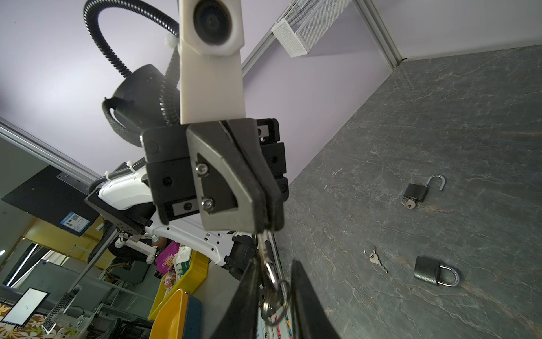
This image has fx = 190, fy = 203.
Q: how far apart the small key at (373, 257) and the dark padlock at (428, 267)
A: 9.0 centimetres
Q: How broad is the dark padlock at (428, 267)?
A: 2.9 centimetres
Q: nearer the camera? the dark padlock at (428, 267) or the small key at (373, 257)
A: The dark padlock
